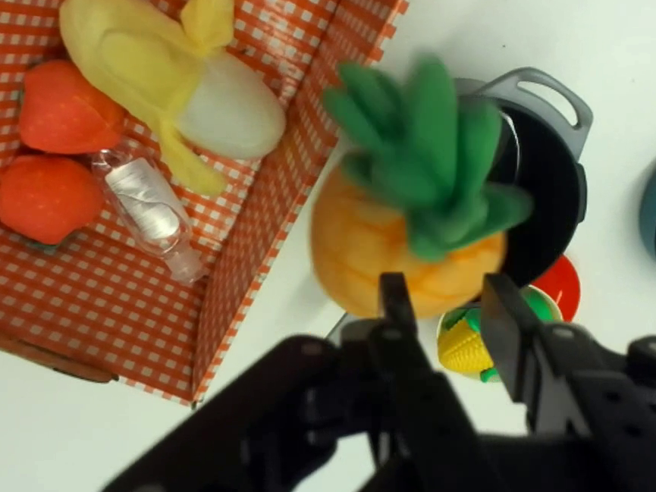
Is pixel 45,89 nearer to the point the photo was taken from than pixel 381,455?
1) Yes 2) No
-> 2
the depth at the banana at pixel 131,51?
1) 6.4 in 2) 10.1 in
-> 2
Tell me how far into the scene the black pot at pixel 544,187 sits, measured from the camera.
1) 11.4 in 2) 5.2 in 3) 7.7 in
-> 1
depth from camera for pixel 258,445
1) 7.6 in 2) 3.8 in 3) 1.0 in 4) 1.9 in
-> 2
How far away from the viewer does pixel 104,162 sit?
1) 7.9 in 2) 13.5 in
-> 2
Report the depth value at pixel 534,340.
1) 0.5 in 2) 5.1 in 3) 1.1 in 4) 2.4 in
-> 2
